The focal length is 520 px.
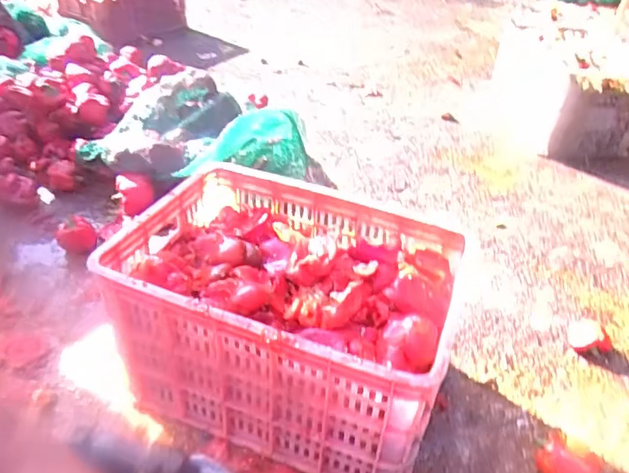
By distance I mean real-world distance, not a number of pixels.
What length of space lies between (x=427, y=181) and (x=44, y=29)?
175.4 centimetres

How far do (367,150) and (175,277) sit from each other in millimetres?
1094

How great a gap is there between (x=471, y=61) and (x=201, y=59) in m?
1.35

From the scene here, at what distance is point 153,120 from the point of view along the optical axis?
1.46 metres

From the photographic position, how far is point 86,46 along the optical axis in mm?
1625

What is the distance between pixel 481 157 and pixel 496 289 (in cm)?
62.9

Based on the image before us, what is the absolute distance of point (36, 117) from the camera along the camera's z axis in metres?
1.55

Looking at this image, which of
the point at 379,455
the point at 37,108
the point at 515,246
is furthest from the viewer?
the point at 37,108

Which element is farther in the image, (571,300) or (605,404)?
(571,300)

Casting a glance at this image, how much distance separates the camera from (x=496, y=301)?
1.16 m

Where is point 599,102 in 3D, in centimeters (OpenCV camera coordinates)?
(90.7, -42.4, 162.2)

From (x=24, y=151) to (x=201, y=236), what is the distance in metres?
0.90

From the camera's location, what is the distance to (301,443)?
77.2 centimetres

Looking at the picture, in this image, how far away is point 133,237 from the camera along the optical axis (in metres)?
0.83

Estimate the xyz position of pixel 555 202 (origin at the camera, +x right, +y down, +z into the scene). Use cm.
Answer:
(72.0, -10.2, 152.4)

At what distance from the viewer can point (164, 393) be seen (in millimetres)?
858

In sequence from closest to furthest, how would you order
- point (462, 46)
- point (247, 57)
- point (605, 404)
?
point (605, 404) < point (247, 57) < point (462, 46)

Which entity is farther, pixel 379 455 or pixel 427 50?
pixel 427 50

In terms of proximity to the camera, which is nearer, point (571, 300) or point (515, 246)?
point (571, 300)

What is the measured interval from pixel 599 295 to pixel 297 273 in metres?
0.79

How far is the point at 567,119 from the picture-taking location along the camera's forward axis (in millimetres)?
1621

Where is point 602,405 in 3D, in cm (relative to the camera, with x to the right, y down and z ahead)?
(54.6, 32.0, 95.6)

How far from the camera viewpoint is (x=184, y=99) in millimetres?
1580
